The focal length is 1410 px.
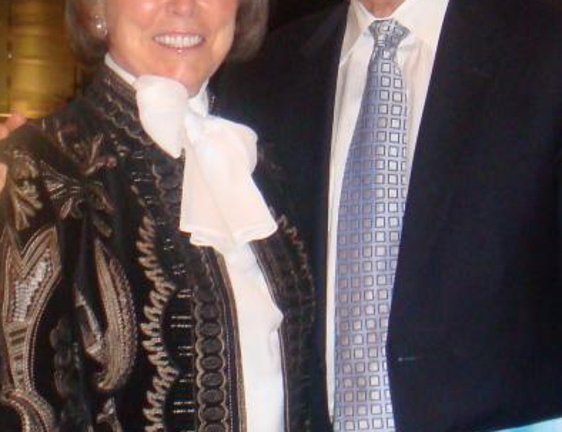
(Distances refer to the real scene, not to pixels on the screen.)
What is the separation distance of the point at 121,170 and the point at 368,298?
0.39 m

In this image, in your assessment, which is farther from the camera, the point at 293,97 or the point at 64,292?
the point at 293,97

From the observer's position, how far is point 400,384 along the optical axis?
1.92 metres

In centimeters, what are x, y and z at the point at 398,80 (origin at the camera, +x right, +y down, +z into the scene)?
(17, -20, 204)

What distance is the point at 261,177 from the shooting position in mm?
2078

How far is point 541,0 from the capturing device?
79.8 inches

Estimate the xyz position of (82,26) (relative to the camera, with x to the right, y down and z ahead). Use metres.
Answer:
(-0.28, -0.27, 1.99)

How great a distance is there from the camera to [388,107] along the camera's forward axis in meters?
2.02

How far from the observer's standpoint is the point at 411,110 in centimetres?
202

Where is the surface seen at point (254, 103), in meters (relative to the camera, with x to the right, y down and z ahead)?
(-0.04, -0.19, 2.34)

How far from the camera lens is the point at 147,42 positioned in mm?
1936

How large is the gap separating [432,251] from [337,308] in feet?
0.56

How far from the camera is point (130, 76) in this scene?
6.35 feet

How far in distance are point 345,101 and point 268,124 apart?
17 cm

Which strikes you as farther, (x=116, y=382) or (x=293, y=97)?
(x=293, y=97)

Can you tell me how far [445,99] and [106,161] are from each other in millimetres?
489

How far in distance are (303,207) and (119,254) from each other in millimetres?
416

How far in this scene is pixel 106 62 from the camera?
196 cm

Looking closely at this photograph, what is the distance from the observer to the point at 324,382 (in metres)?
2.02

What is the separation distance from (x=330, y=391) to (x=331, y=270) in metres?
0.17

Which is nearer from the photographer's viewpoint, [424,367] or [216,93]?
[424,367]
